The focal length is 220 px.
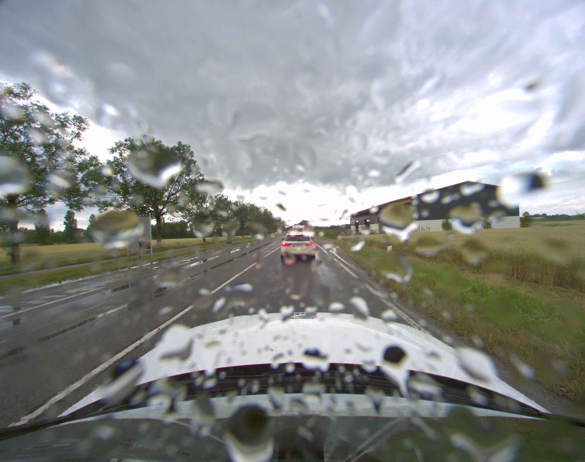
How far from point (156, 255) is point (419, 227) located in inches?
1825

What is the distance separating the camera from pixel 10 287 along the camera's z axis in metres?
8.18

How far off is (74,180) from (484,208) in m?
61.9

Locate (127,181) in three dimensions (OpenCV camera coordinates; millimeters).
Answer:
(-20066, -5717, 26040)

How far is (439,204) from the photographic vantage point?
45.5 meters

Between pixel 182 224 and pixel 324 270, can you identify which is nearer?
pixel 324 270

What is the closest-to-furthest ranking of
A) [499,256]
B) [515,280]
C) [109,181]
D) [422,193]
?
[515,280] → [499,256] → [109,181] → [422,193]

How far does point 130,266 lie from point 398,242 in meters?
17.5

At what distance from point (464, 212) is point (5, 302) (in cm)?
5850

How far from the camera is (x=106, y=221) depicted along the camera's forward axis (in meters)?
23.1

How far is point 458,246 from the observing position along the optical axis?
399 inches

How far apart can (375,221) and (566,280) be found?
216 ft

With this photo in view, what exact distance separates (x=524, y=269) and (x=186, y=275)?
11529mm

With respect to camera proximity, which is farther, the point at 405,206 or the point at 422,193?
the point at 405,206

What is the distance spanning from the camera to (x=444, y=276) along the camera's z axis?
20.6ft

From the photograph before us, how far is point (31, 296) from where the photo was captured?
649cm

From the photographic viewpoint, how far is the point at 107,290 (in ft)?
22.1

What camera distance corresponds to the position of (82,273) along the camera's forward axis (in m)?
10.6

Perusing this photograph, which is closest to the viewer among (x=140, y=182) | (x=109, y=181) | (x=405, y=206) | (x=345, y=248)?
(x=345, y=248)

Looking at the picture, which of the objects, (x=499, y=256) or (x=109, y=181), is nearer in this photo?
(x=499, y=256)

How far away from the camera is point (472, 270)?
851cm

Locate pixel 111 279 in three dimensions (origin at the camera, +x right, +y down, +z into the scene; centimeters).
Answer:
(-722, 191, 853)

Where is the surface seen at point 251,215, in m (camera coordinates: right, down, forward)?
(-14.32, -4.52, 69.66)
